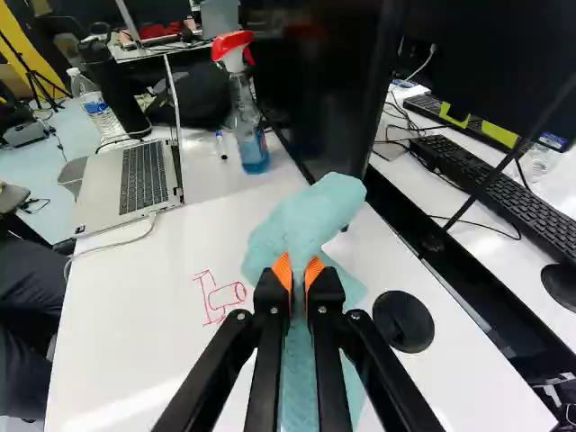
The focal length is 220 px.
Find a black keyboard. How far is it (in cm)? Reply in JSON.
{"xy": [142, 189], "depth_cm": 50.4}
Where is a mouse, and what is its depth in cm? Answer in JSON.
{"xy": [402, 319], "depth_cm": 32.4}
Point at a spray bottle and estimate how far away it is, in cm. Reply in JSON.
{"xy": [229, 47], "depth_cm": 37.2}
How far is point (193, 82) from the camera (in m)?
0.755
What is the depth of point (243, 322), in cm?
11.9
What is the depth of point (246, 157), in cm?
51.7
